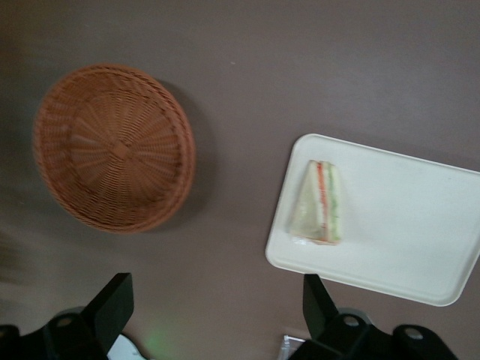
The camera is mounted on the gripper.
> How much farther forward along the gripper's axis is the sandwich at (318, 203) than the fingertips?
36.6 centimeters
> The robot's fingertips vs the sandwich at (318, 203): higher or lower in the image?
lower
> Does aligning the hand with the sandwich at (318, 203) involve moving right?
yes
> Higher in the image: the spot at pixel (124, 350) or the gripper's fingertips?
the gripper's fingertips
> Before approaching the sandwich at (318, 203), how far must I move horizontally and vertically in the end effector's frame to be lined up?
right 15.4 centimeters and down 4.5 centimeters
